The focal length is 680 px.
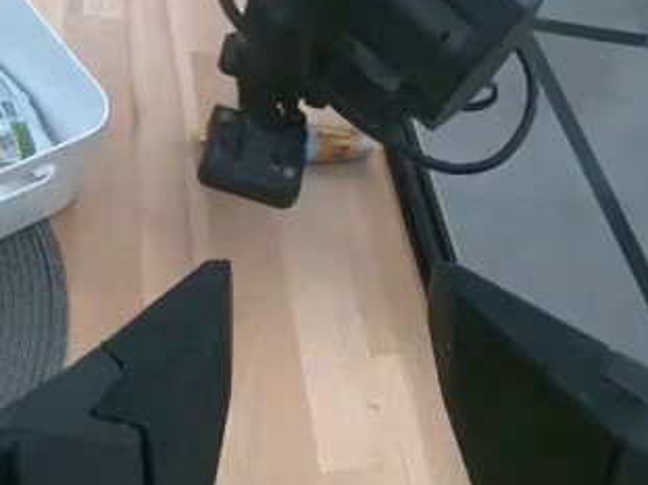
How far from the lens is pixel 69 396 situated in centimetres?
6.4

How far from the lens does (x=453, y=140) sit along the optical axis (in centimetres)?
188.6

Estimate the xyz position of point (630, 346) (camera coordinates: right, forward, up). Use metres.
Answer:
(0.753, 1.753, -0.254)

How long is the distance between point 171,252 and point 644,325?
1676mm

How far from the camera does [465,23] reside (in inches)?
11.58

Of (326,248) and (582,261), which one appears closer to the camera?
(326,248)

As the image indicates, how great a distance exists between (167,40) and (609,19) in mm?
2455

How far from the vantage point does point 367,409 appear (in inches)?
16.46

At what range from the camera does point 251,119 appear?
0.378m

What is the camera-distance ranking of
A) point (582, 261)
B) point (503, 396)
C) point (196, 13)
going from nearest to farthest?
point (503, 396)
point (196, 13)
point (582, 261)

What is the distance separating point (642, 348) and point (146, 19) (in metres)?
1.623

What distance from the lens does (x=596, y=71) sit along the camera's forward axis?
7.657 feet

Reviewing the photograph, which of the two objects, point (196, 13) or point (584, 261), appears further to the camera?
point (584, 261)

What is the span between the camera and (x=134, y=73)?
1.559ft

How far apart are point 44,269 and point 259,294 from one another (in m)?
0.131

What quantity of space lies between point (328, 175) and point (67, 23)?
0.224m

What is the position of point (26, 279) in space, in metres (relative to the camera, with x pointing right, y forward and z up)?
(-0.171, 0.373, -0.021)

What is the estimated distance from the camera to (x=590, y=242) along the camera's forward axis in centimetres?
189.1

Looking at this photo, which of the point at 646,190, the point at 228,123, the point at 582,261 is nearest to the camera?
the point at 228,123

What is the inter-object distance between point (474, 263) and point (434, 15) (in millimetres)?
1432

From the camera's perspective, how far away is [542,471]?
7.5 centimetres

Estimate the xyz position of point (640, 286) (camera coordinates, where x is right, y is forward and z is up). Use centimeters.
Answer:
(83.8, 187.9, -11.3)

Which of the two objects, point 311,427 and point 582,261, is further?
point 582,261
